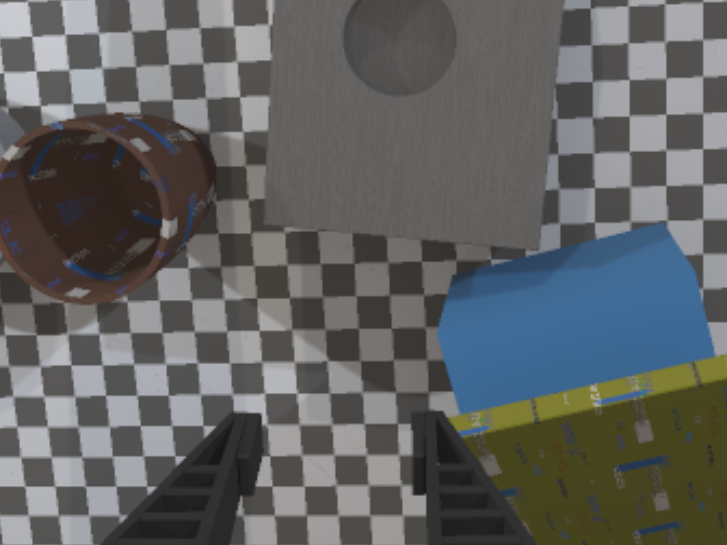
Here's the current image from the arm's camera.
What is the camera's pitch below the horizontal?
73°.
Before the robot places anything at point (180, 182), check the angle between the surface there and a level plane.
88°.
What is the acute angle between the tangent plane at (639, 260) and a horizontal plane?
90°.
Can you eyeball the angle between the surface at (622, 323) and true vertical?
90°.
